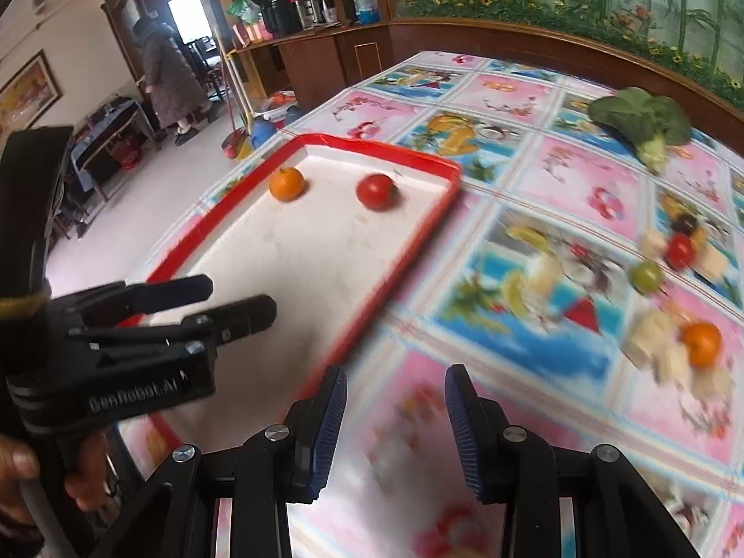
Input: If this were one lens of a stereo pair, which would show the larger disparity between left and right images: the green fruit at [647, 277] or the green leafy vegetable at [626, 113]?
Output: The green fruit.
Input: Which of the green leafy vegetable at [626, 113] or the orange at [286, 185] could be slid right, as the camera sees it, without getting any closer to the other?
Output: The green leafy vegetable.
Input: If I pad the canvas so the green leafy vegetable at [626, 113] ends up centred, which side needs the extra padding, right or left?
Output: Right.
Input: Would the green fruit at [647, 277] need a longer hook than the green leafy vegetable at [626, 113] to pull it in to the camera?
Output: No.
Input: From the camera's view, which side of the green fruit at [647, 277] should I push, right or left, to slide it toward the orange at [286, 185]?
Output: Right.
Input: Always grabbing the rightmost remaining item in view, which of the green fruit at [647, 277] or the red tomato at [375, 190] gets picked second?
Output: The red tomato.
